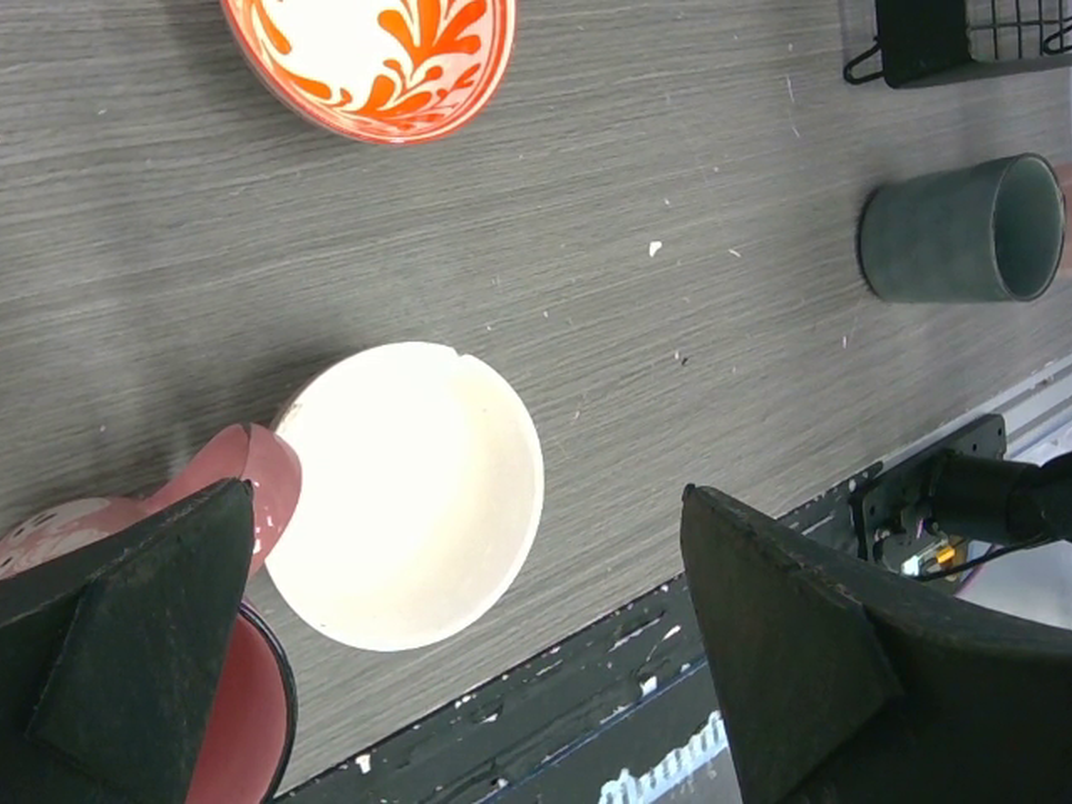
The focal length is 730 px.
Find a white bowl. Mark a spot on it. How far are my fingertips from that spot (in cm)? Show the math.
Where the fingertips would meet: pixel (464, 493), depth: about 14.9 cm
White bowl: pixel (406, 427), depth: about 32.0 cm
Ahead = object depth - fingertip depth = 32.0 - 14.9 = 17.1 cm
Right of the fingertips: about -2.9 cm
Down from the fingertips: about -0.9 cm
Straight-line distance = sqrt(ahead^2 + right^2 + down^2) = sqrt(17.1^2 + (-2.9)^2 + (-0.9)^2) = 17.4 cm
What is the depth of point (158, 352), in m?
0.280
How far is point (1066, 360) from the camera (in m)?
0.663
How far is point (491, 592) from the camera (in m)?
0.291
